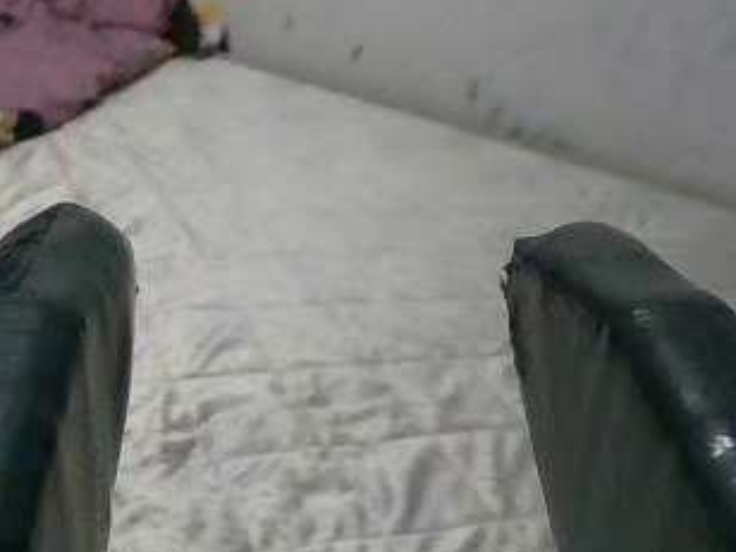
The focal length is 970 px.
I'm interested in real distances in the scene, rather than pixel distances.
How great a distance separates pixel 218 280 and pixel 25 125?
0.37 metres

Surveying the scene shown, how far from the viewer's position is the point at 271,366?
2.671 ft

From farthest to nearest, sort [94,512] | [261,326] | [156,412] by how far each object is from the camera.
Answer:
[261,326] > [156,412] > [94,512]

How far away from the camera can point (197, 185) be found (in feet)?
3.55

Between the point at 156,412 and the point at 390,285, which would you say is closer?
the point at 156,412

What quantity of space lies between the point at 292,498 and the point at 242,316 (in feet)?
0.74

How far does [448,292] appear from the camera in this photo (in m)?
0.99

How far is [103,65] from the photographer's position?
126.4 centimetres

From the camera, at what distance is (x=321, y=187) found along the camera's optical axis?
1142 mm

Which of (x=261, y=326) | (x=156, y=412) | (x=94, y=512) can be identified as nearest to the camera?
(x=94, y=512)

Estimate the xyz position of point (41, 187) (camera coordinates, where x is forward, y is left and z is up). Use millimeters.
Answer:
(1001, 349, 94)

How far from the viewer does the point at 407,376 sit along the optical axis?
33.25 inches

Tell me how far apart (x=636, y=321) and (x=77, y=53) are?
1.31 m

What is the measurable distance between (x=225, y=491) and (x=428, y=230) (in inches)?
19.50

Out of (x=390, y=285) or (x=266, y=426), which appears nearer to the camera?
(x=266, y=426)

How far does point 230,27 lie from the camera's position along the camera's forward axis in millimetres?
1487

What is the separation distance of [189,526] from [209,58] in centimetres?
97.5

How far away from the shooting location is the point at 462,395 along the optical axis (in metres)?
0.84

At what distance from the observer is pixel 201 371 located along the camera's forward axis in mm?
787

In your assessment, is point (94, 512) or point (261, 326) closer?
point (94, 512)

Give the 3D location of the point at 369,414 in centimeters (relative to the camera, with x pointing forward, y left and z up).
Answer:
(78.7, 0.1, -11.0)

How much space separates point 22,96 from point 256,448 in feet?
2.06

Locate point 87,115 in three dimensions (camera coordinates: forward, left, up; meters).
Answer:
(1.188, 0.357, 0.202)
